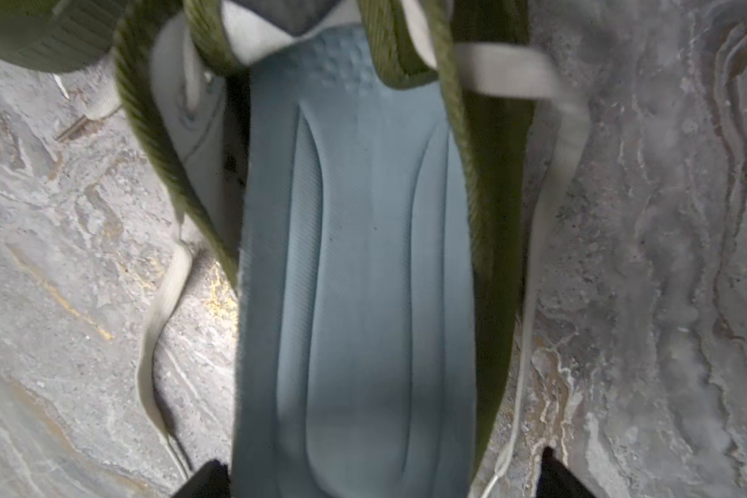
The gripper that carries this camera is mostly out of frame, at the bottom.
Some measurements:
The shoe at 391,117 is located 9.1 cm from the end effector's fingertips.
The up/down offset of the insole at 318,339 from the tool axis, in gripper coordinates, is 2.1 cm up.
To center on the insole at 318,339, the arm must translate left.
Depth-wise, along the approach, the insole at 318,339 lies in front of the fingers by 2.6 cm.
